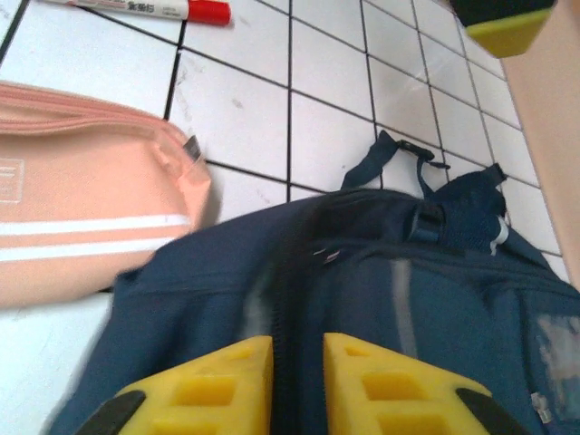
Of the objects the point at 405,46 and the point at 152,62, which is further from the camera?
the point at 405,46

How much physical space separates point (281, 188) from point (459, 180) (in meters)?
0.186

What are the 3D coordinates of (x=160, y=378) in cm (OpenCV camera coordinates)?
(-2.5, 3.0, 6.8)

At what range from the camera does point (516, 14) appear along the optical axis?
156 mm

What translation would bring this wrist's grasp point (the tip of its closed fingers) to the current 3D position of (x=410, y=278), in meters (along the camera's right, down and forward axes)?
(0.073, 0.001, 0.129)

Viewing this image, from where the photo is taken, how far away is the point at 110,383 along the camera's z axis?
0.387 feet

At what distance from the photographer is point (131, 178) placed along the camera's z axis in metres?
0.211

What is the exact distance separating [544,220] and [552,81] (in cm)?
23.9

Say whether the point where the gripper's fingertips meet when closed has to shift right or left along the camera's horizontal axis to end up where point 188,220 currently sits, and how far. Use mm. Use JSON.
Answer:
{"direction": "left", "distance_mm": 61}

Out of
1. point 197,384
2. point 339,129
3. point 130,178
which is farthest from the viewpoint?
point 339,129

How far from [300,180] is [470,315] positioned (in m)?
0.158

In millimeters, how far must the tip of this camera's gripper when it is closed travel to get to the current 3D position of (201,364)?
28

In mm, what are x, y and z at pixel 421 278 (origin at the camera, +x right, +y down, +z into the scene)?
(84, 36, 226)

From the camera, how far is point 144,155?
0.713 feet

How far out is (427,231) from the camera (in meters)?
0.271

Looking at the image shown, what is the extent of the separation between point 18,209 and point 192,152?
0.096m

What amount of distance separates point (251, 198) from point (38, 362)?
158mm

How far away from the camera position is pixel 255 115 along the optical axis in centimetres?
29.7

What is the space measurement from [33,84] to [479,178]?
1.239ft

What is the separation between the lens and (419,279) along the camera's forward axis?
22.5cm

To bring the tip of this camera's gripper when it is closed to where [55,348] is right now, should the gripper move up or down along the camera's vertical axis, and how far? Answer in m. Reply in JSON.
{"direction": "down", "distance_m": 0.030}

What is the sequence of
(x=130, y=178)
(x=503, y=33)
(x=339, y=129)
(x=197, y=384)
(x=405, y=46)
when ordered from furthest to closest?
(x=405, y=46)
(x=339, y=129)
(x=130, y=178)
(x=503, y=33)
(x=197, y=384)

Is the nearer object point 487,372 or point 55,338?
point 55,338

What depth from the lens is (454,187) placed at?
0.341m

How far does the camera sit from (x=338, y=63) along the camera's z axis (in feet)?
1.239

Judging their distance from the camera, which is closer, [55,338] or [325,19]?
[55,338]

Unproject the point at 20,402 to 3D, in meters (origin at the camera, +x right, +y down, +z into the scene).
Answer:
(-0.126, 0.085, 0.166)
